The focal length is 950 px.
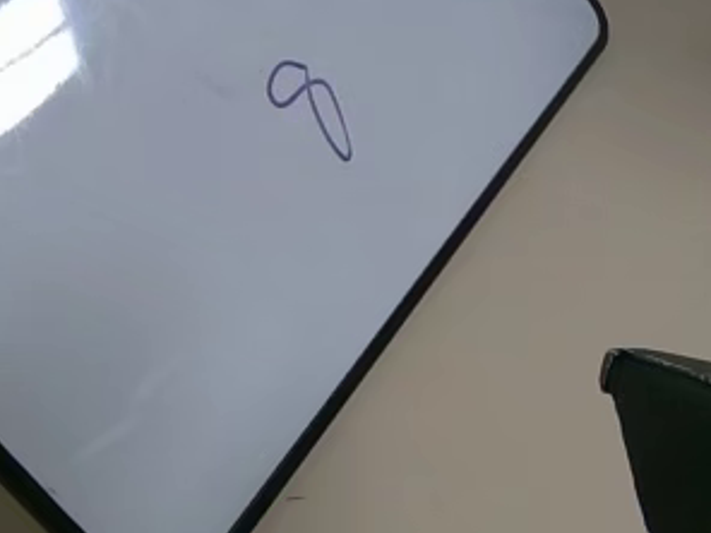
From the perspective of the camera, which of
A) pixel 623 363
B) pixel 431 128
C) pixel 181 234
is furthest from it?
pixel 431 128

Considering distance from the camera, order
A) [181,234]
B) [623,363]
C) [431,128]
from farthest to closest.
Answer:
[431,128] → [181,234] → [623,363]

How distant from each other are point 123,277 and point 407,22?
14.4cm

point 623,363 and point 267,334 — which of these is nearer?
point 623,363

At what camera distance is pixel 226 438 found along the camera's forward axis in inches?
8.61

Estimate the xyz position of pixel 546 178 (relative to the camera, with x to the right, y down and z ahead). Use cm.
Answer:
(6.3, -2.9, 33.1)

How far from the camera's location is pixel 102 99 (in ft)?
0.714

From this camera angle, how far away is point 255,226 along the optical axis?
242 millimetres

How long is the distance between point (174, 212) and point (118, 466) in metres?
0.063

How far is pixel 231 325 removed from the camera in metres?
0.229

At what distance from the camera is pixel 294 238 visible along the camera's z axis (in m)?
0.251

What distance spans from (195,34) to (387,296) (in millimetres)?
89

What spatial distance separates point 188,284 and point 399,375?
0.075 meters

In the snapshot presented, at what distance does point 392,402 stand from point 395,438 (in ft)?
0.038

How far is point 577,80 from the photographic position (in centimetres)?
36.3

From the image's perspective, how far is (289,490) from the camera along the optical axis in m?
0.240

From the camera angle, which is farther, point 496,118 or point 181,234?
point 496,118

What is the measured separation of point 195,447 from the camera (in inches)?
8.35

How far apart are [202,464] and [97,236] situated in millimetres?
58

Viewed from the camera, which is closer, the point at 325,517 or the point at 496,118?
the point at 325,517

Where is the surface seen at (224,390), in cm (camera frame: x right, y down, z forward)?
(-3.1, 3.0, 22.2)

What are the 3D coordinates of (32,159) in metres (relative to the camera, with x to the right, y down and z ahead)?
(-0.071, -0.024, 0.201)

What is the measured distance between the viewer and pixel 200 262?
227mm
